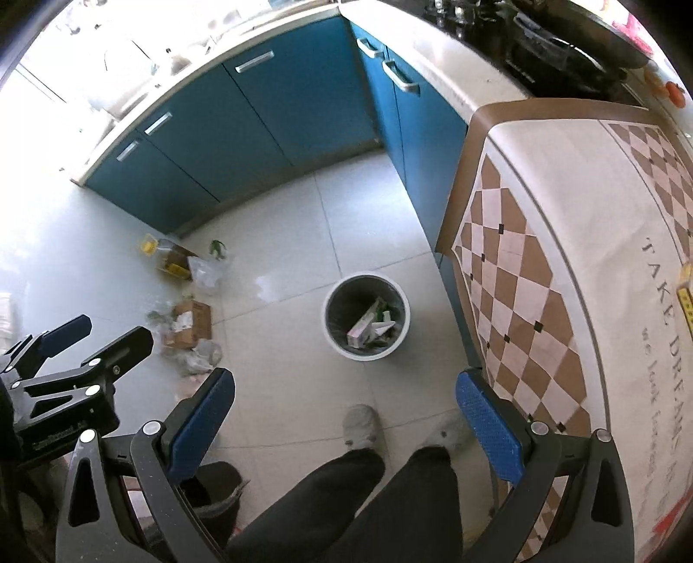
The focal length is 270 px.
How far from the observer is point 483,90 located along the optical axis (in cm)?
20.9

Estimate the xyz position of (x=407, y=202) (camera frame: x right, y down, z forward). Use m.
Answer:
(0.239, -0.363, 1.011)

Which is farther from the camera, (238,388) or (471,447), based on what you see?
(238,388)

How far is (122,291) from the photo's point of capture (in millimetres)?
837

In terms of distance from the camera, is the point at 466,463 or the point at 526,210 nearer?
the point at 526,210

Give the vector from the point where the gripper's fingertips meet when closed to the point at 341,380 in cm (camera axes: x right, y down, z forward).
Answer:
(-2.2, 27.4, 79.1)

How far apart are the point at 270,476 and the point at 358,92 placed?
1.534 m

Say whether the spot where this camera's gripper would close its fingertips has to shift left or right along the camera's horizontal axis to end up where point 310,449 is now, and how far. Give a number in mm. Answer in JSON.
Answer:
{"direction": "left", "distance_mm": 141}

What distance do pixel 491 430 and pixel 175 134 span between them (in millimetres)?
1122

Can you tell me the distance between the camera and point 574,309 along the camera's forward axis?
6.24 inches

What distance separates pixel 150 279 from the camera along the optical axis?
1.020 metres

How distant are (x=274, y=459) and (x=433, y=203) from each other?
3.504 feet

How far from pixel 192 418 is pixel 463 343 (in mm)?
890

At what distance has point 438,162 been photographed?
1.448 ft

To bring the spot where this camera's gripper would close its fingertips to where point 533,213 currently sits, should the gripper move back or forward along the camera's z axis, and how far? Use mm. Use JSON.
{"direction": "forward", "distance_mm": 57}

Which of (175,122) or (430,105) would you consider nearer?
(430,105)

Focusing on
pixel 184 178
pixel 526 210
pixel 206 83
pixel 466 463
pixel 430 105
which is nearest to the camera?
pixel 526 210

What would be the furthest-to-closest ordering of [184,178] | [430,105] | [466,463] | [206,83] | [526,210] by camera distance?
[184,178] → [466,463] → [206,83] → [430,105] → [526,210]

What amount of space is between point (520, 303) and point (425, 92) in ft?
1.144

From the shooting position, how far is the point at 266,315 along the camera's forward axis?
1.056 m

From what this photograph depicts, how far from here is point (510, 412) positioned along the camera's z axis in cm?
7.4

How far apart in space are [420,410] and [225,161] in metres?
1.218

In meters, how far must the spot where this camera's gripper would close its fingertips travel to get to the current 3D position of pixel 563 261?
0.187

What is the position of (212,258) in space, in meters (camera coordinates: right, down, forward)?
(-0.642, -0.164, 1.153)

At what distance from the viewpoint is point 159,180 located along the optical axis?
865 millimetres

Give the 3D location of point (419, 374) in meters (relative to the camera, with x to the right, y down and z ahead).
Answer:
(0.243, 0.277, 0.859)

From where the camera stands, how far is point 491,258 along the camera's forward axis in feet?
0.997
